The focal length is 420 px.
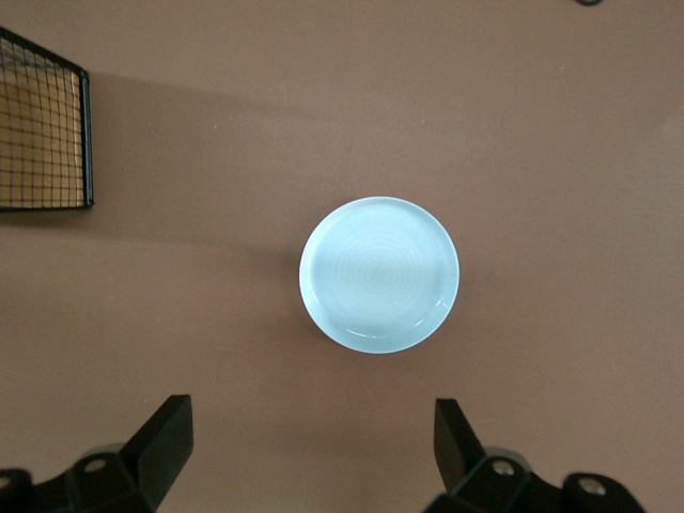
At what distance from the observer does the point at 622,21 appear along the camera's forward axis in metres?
0.446

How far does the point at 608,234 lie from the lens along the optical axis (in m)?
0.483

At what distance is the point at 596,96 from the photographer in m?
0.459

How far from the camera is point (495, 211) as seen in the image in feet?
1.581

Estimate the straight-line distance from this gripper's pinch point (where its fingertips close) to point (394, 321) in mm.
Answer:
346

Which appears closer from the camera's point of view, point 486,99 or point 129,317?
point 486,99

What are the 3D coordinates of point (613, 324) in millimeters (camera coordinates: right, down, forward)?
(328, 81, 499)

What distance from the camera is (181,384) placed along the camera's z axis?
1.710 ft

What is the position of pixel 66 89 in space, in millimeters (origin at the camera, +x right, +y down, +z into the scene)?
(-307, -187, 452)

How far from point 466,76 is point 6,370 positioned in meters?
0.667

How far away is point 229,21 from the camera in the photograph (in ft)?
1.488

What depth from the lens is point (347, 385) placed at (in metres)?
0.518

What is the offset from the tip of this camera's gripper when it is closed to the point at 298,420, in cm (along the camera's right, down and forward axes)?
(-4.8, 14.7, 36.2)

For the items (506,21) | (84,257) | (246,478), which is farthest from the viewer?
(246,478)

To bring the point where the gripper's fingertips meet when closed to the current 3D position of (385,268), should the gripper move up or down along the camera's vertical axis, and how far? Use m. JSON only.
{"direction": "up", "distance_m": 0.047}

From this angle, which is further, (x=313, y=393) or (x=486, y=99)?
(x=313, y=393)

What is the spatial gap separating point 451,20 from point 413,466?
1.764 feet

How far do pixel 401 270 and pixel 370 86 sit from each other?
214 mm

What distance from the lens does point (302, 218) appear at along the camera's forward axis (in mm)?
487

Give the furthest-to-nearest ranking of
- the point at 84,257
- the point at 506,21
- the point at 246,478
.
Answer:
the point at 246,478, the point at 84,257, the point at 506,21

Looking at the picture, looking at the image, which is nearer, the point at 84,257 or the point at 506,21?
the point at 506,21

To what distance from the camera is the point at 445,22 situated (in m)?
0.450

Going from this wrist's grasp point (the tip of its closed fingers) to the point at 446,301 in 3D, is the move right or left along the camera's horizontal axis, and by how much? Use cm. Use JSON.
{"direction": "right", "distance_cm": 13.0}

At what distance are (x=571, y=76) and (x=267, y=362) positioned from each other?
48.5 cm

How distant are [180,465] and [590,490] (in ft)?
0.406

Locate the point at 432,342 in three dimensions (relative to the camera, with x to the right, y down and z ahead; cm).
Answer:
(10.8, 10.4, 50.8)

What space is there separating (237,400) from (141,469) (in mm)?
434
